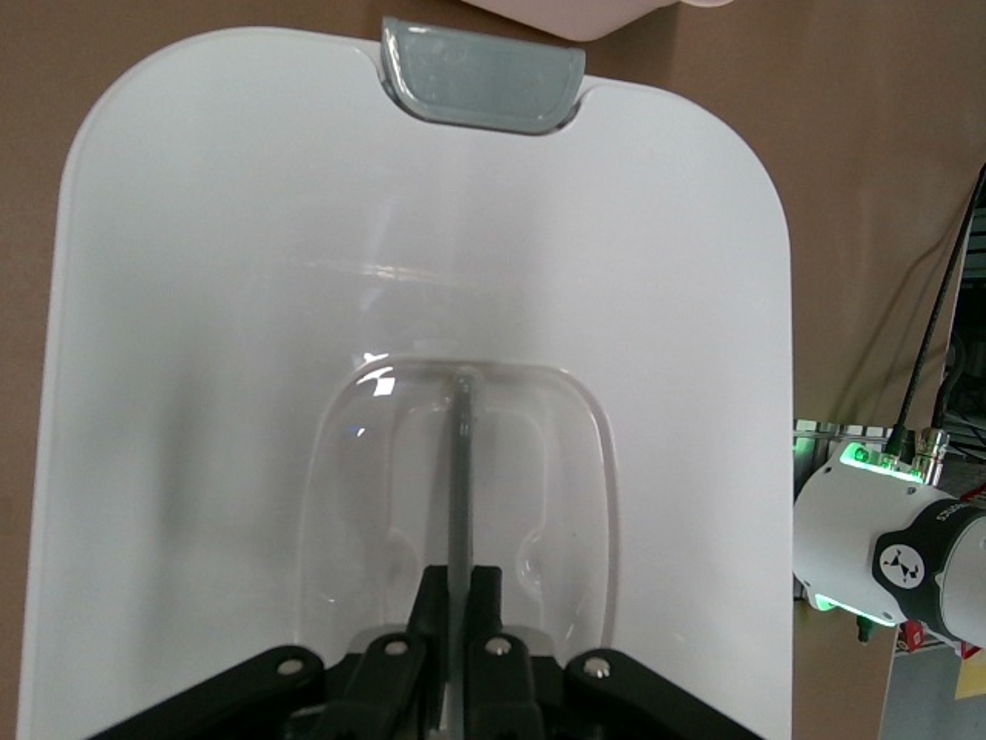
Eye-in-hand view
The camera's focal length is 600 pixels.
Estimate the grey clip near (456, 77)'s real width, not how big it looks in the image.
27 millimetres
Figure out the length of the grey clip near (456, 77).
60 millimetres
Distance of the grey clip near (456, 77) from the lens?
185 millimetres
